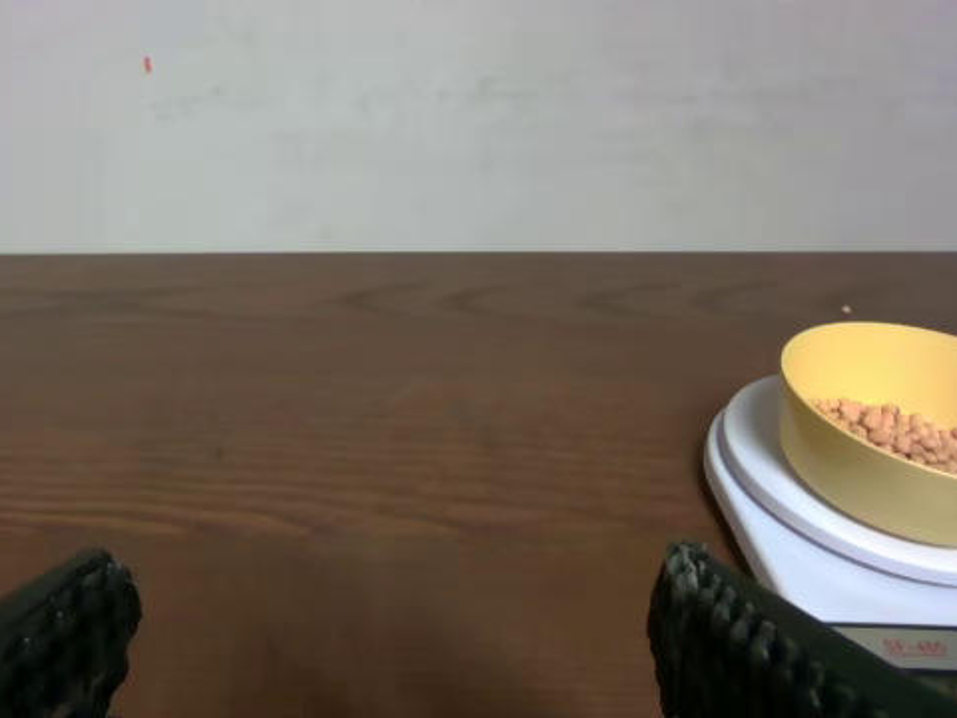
Distance from the claw tips to the pale yellow bowl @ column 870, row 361 is estimated at 33.7 cm.
The fingertips would come level with the scale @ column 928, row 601 after a forward move of 12.0 cm.
The lateral offset of the scale from the gripper fingertips is 21.4 cm right.
